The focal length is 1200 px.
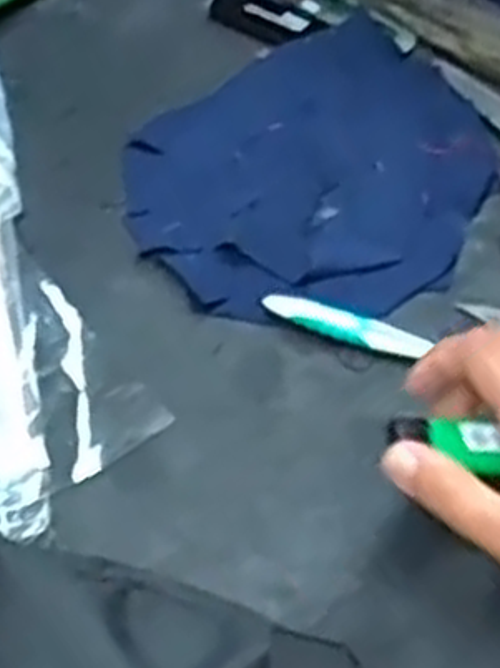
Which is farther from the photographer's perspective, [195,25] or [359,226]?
[195,25]

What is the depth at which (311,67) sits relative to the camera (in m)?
0.617

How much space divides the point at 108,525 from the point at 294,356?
0.113 m

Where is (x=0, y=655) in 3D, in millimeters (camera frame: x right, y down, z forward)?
(-87, 112, 411)

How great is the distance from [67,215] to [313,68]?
0.478 feet

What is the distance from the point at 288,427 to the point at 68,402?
9.6 centimetres

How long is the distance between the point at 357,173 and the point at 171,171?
0.091 m

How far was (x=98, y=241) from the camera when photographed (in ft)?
1.892

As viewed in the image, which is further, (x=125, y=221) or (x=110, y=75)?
(x=110, y=75)

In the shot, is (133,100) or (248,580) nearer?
(248,580)

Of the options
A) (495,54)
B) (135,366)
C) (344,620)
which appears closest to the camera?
(344,620)

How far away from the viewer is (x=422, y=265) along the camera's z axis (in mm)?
547

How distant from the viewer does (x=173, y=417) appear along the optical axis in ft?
1.707

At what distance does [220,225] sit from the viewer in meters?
0.563

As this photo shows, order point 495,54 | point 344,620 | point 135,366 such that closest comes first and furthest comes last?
point 344,620, point 135,366, point 495,54

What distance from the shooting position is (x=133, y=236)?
1.891ft

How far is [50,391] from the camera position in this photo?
1.716ft

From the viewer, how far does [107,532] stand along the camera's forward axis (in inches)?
19.18

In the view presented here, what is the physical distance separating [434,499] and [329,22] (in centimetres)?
30.3

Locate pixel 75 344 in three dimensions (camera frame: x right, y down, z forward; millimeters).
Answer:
(-78, 5, 534)

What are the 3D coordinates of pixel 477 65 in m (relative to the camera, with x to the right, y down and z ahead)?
(0.113, -0.133, 0.607)

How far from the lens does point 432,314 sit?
539 millimetres

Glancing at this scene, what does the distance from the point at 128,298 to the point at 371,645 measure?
0.199 m
